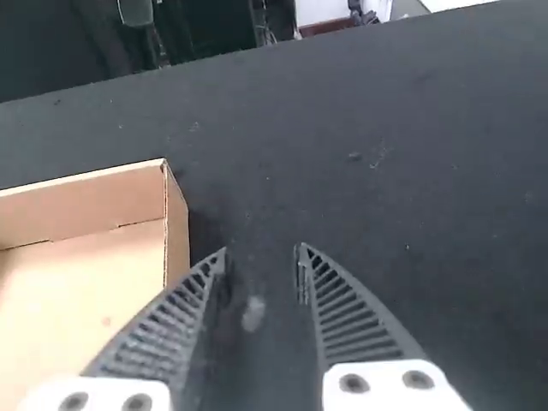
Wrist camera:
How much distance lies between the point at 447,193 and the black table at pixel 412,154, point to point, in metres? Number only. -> 0.037
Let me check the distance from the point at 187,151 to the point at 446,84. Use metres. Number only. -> 0.205
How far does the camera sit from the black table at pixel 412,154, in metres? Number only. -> 0.264
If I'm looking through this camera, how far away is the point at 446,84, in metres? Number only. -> 0.299
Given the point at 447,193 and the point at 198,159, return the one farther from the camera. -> point at 198,159
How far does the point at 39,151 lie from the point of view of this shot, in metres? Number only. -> 0.333
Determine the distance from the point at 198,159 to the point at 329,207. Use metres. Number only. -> 0.109
